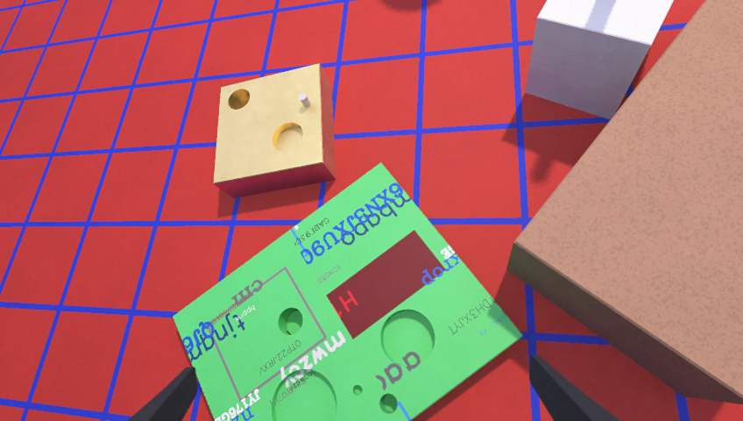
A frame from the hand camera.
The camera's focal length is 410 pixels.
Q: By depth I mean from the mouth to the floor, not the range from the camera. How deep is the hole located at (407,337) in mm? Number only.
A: 6
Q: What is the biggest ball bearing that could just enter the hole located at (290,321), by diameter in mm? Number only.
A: 14
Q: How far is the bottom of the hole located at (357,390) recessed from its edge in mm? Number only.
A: 3
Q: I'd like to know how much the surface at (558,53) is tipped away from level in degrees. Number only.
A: 90
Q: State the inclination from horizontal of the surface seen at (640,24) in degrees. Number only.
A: 0
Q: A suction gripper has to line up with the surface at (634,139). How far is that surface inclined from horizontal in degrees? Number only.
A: 0
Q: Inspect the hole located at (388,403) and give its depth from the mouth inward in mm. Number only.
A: 9
